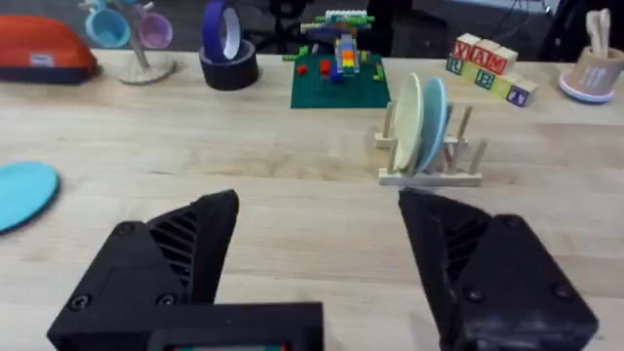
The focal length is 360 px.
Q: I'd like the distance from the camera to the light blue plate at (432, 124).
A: 39.7 centimetres.
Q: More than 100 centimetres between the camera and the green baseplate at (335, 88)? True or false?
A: False.
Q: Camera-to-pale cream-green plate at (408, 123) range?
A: 41.5 centimetres.
